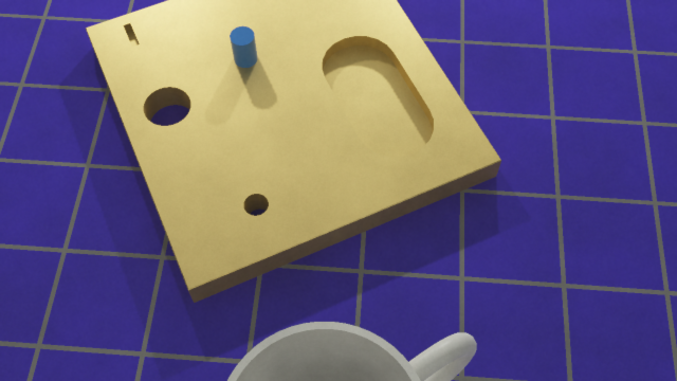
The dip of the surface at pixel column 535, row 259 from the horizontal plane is 0°.
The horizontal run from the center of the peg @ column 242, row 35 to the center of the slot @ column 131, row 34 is 7.2 cm.
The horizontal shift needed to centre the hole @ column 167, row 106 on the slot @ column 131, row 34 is 5.8 cm.
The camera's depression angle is 61°.
